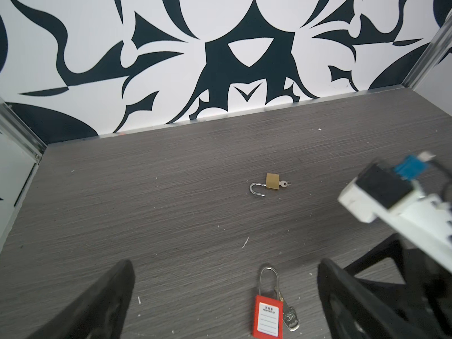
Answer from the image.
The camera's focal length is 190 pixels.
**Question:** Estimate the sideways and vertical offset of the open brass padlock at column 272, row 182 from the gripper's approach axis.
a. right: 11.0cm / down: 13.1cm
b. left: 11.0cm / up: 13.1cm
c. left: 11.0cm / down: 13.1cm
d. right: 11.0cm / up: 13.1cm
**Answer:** a

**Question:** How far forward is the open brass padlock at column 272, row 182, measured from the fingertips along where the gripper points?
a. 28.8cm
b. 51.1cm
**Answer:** a

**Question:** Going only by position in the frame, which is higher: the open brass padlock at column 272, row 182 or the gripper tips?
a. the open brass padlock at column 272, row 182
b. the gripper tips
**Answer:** a

